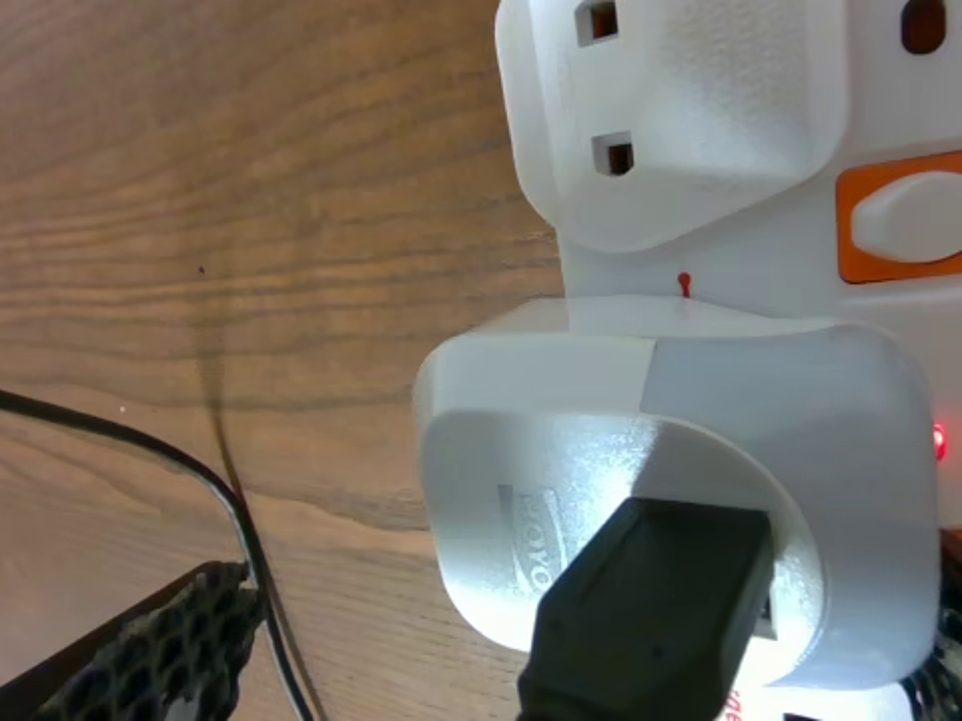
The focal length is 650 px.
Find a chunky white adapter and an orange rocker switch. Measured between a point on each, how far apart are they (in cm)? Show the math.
Chunky white adapter: pixel (666, 461), depth ≈ 7.2 cm
Orange rocker switch: pixel (926, 211), depth ≈ 8.3 cm
Gap across the image ≈ 4.7 cm
Depth gap = 8.3 − 7.2 = 1.1 cm
Total distance = √(gap across the image² + depth gap²) = √(4.7² + 1.1²) = 4.8 cm
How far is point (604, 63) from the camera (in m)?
0.09
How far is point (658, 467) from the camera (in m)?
0.07
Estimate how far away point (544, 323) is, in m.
0.09
